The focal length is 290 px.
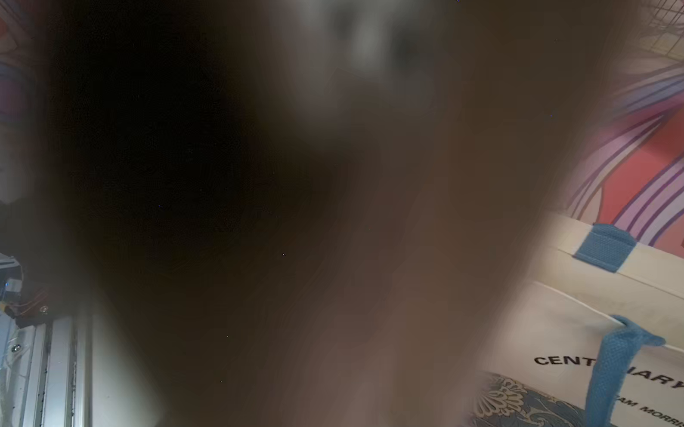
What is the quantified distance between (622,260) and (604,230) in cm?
3.4

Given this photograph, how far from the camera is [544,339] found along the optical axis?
0.932 ft

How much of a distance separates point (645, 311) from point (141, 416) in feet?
1.83

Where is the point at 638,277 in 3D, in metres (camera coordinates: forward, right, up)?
(0.315, 0.287, -0.059)

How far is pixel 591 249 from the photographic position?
12.51 inches

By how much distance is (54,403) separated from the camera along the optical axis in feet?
0.97

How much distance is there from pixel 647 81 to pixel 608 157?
98 mm

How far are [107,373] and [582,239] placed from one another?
563 millimetres

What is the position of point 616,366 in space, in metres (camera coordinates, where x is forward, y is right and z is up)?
(0.232, 0.199, -0.106)

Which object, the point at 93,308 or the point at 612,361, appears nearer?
the point at 612,361

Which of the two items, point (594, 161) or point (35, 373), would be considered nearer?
point (35, 373)

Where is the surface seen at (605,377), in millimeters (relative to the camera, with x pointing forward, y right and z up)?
(237, 197, -117)

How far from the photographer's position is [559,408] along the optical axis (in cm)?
33.6

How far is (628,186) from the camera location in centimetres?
48.7

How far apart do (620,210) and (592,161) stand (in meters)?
0.08

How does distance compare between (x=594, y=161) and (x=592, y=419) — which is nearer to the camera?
(x=592, y=419)

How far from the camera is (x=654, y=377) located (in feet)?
0.89

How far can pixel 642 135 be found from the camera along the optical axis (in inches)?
18.42

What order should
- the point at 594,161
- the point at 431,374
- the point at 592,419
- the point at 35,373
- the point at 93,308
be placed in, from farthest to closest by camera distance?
the point at 594,161, the point at 93,308, the point at 35,373, the point at 592,419, the point at 431,374

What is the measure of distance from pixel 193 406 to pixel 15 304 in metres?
0.38

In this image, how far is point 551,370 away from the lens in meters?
0.31

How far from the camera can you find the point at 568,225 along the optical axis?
0.32m

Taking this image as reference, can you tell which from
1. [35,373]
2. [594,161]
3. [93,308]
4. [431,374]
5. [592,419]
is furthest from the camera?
[594,161]
